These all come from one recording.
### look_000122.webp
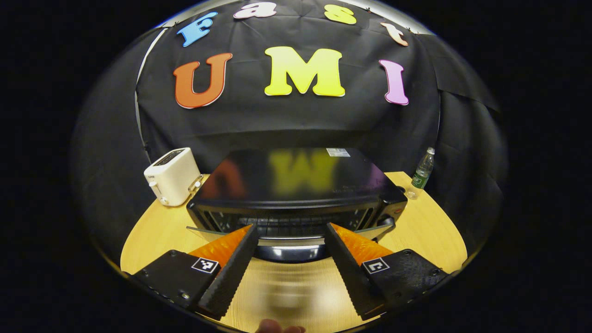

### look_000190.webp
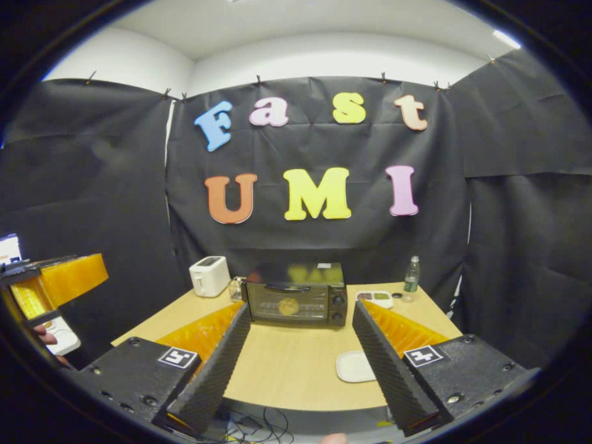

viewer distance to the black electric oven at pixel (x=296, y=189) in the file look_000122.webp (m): 0.189
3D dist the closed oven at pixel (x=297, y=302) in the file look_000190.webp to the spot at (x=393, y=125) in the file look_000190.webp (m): 1.170
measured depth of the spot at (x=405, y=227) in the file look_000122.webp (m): 0.292
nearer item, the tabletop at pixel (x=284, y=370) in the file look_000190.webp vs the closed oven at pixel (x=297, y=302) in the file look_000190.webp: tabletop
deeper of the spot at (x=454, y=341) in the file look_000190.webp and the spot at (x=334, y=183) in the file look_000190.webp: spot at (x=334, y=183) in the file look_000190.webp
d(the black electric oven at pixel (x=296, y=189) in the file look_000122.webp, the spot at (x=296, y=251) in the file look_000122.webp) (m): 0.153
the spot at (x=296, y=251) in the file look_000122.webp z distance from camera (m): 0.240
